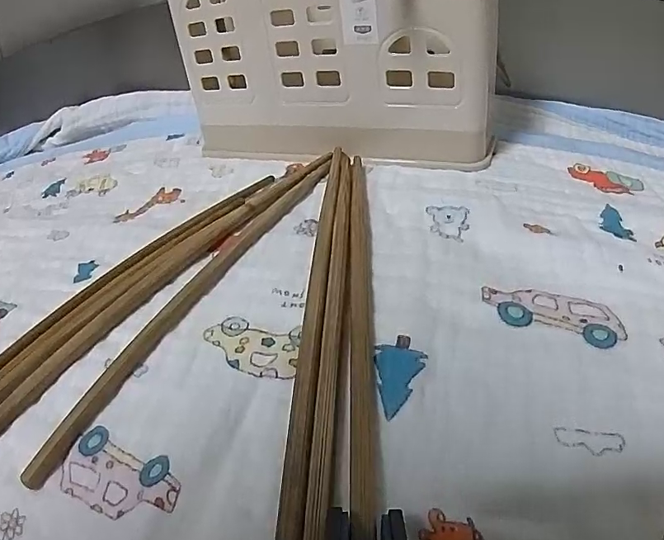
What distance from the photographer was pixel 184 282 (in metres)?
0.220

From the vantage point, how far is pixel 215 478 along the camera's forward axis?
136mm

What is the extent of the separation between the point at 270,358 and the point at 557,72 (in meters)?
0.316

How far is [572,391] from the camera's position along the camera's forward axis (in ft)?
0.478

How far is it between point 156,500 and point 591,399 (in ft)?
0.454

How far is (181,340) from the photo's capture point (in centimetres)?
18.8

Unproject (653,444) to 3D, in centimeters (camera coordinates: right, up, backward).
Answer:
(9.8, -4.8, -12.5)

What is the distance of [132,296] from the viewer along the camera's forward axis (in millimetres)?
210

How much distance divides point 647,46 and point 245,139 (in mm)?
299

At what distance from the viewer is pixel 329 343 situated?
0.169 m

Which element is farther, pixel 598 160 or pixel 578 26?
pixel 578 26

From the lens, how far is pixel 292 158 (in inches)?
12.30

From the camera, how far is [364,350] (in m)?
0.165

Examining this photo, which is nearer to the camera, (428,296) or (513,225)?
(428,296)

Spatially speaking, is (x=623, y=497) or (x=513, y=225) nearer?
(x=623, y=497)

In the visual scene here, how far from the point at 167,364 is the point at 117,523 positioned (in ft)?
0.213

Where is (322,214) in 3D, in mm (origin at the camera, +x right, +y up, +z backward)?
(-4, 27, -241)
